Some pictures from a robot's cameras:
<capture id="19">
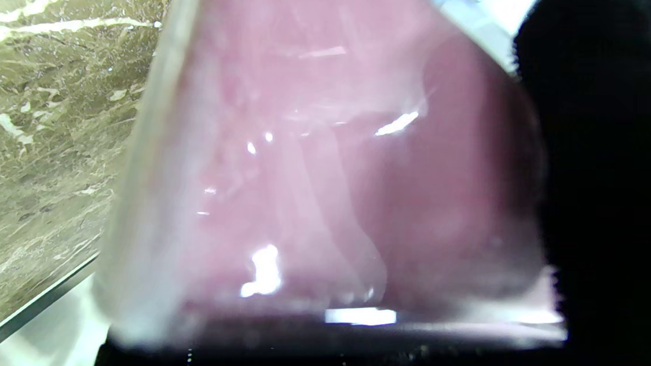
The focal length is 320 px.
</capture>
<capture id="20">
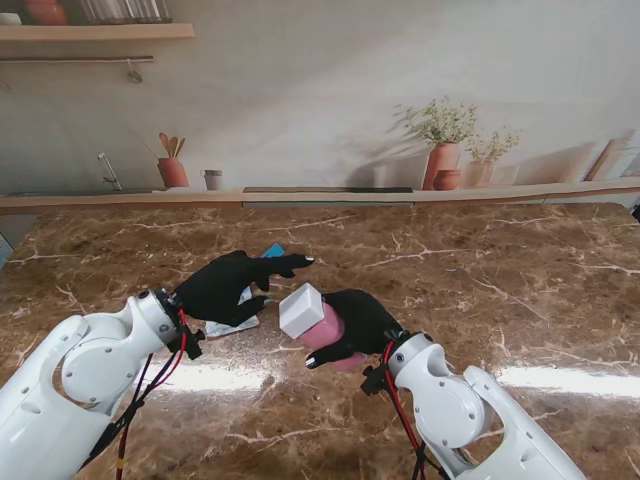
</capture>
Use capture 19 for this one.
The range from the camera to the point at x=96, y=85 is 8.6 in.
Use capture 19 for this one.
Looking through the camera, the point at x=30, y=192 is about 9.8 in away.
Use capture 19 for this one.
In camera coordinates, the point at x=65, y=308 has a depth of 18.9 in.
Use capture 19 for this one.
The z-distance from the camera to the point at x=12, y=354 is 16.8 in.
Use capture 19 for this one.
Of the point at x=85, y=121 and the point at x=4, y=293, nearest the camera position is the point at x=85, y=121.
